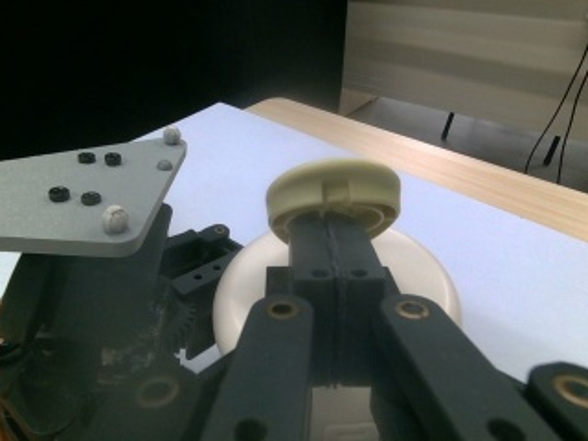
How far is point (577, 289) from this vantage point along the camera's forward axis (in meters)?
0.261

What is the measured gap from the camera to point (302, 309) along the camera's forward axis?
0.221ft

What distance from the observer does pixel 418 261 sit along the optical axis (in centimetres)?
12.2

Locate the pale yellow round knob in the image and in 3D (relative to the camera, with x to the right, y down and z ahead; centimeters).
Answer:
(335,193), at (1.0, -0.7, 9.9)

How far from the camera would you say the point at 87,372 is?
110 mm

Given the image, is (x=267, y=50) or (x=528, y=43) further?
(x=528, y=43)

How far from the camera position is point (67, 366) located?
0.110 meters

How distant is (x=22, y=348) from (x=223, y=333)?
0.060 meters

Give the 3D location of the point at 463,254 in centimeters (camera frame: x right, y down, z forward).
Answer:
(12.4, 2.5, 29.3)

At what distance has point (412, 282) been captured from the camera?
0.385 ft

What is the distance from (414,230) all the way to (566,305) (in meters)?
0.110

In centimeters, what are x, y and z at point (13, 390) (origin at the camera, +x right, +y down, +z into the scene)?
(-7.5, 4.6, 10.5)

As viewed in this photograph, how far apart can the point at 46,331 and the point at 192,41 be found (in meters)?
0.842

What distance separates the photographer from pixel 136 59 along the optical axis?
75.9 centimetres

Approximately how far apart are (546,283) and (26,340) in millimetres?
289

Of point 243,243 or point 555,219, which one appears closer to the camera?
point 243,243

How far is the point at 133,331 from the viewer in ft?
0.368

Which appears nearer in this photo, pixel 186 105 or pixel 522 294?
pixel 522 294
